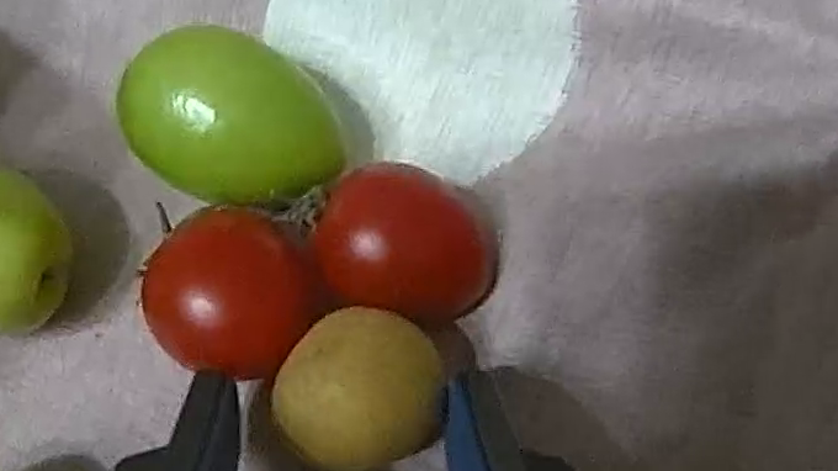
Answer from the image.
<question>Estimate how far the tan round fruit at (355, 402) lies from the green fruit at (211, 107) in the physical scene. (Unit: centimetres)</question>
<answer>6.1 cm</answer>
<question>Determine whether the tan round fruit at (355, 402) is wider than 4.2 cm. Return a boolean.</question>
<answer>false</answer>
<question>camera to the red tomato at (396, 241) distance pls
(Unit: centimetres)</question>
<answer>12.6 cm</answer>
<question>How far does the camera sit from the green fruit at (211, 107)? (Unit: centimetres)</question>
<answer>13.7 cm</answer>
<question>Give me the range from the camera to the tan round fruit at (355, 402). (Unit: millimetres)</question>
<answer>107 mm</answer>
